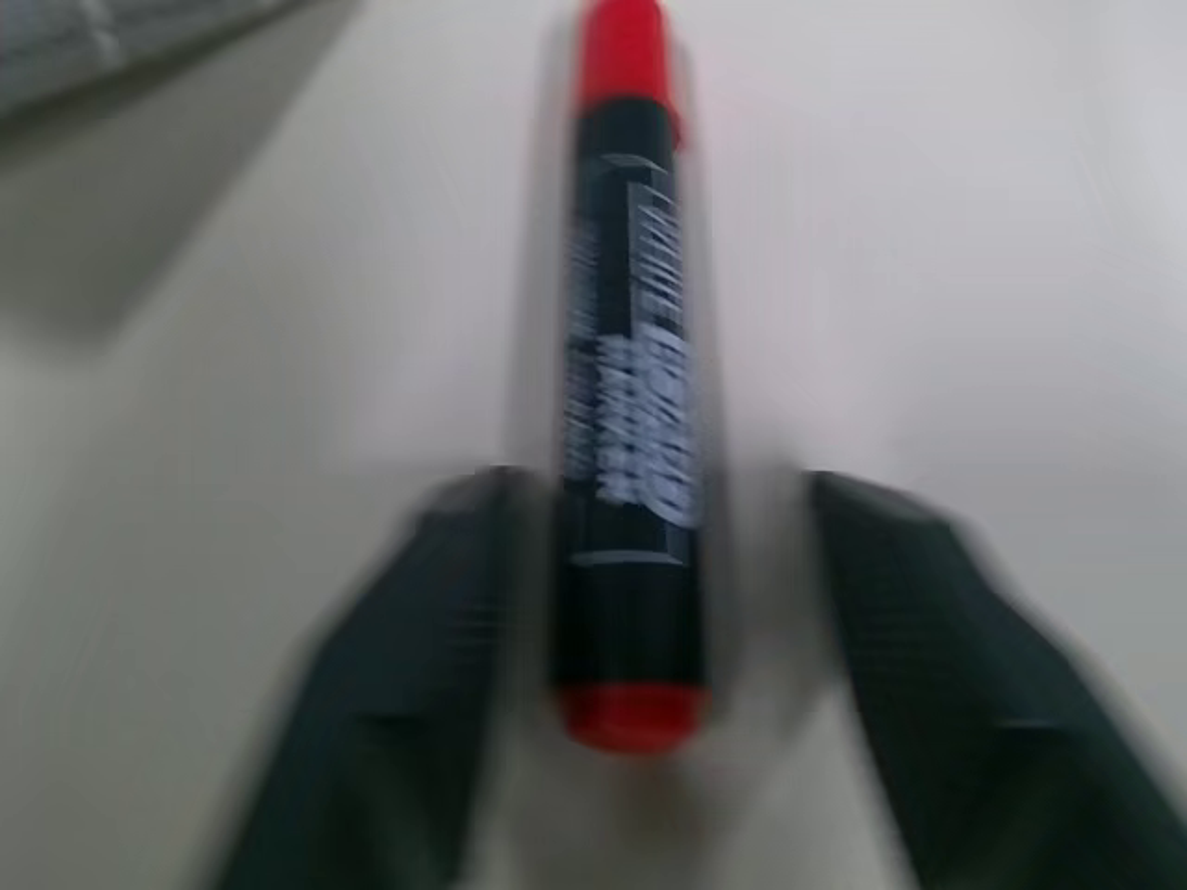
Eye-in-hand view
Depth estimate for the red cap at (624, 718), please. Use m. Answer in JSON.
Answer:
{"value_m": 0.08}
